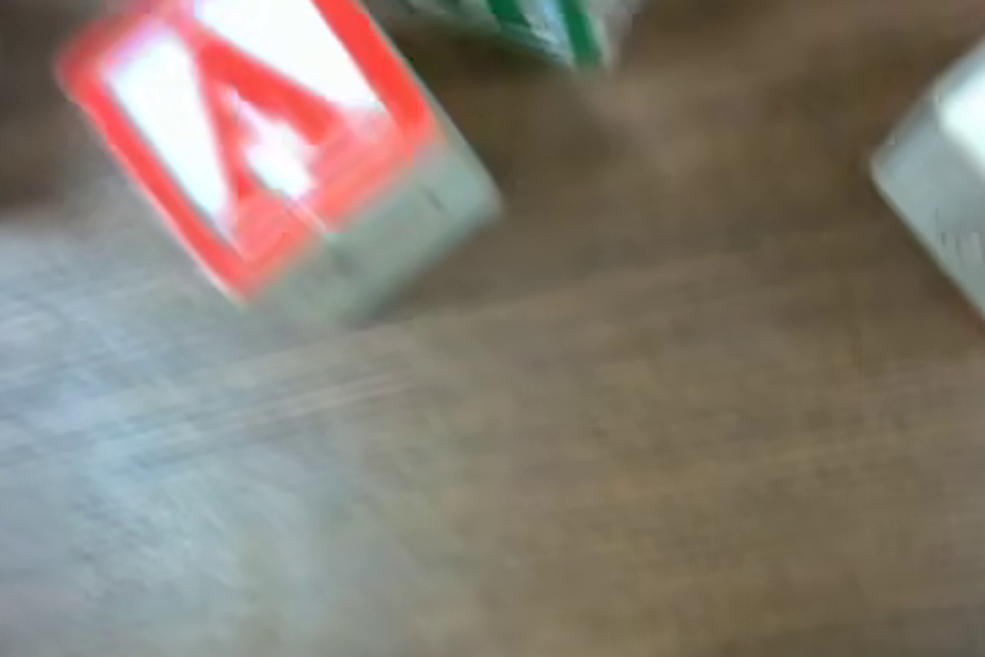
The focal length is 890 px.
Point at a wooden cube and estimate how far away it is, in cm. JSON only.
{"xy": [288, 146], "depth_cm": 8.9}
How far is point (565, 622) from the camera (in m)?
0.12
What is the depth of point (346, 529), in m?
0.12
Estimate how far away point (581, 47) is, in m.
0.11
